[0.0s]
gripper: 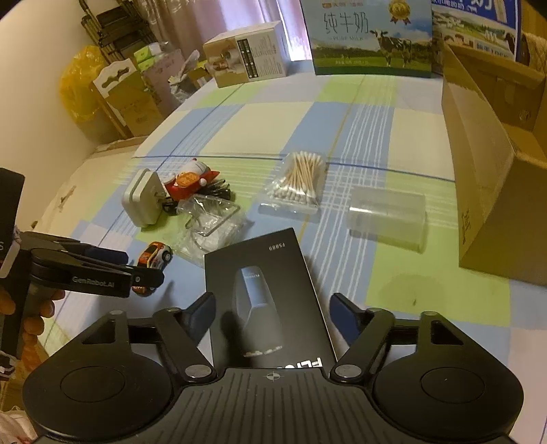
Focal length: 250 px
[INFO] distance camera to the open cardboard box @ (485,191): 5.5 in
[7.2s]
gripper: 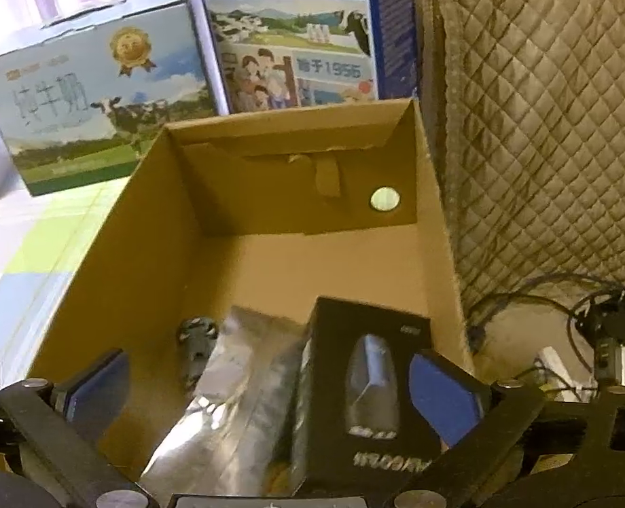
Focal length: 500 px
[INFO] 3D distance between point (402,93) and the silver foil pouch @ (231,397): 14.5 in
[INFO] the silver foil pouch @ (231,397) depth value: 11.7 in
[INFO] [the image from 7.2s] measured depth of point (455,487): 2.5 in
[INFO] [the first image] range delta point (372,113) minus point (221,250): 6.7 in
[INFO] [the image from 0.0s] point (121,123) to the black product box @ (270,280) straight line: 57.4 in
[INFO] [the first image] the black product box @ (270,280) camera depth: 6.9 in
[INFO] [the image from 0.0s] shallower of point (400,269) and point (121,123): Point (400,269)
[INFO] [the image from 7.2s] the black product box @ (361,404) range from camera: 10.9 in
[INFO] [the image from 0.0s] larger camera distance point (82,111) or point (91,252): Point (82,111)
